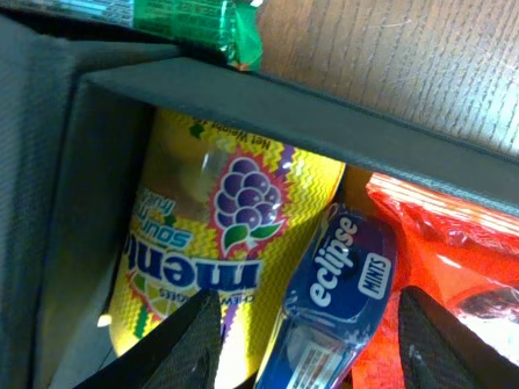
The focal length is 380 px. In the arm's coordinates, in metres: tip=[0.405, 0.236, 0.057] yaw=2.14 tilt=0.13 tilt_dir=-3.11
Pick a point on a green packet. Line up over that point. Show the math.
Green packet: at (207, 21)
Going straight down, the gripper lands at: (304, 316)
Error right in the picture ≈ -0.028 m
Error up in the picture ≈ 0.073 m
Picture right, in the arm's axes = (cos(yaw), sin(yaw)) = (cos(2.14), sin(2.14)) = (-0.539, 0.842)
Picture up, in the arm's axes = (-sin(yaw), cos(yaw)) = (-0.842, -0.539)
Move = error right × picture right + error up × picture up = -0.028 × (-0.539, 0.842) + 0.073 × (-0.842, -0.539) = (-0.046, -0.063) m
Target = tip + move = (0.405, 0.236) + (-0.046, -0.063) = (0.359, 0.173) m
Distance to move = √((-0.046)² + (-0.063)²) = 0.078 m
Lined up before the move (within 0.02 m)? 0.078 ≥ 0.02, so no
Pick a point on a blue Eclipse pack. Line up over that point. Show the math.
Blue Eclipse pack: at (338, 290)
Going straight down, the gripper lands at: (304, 316)
Error right in the picture ≈ 0.007 m
Error up in the picture ≈ 0.010 m
Picture right, in the arm's axes = (cos(yaw), sin(yaw)) = (cos(2.14), sin(2.14)) = (-0.539, 0.842)
Picture up, in the arm's axes = (-sin(yaw), cos(yaw)) = (-0.842, -0.539)
Move = error right × picture right + error up × picture up = 0.007 × (-0.539, 0.842) + 0.010 × (-0.842, -0.539) = (-0.012, 0.001) m
Target = tip + move = (0.405, 0.236) + (-0.012, 0.001) = (0.393, 0.237) m
Distance to move = √((-0.012)² + 0.001²) = 0.012 m
Lined up before the move (within 0.02 m)? 0.012 < 0.02, so yes
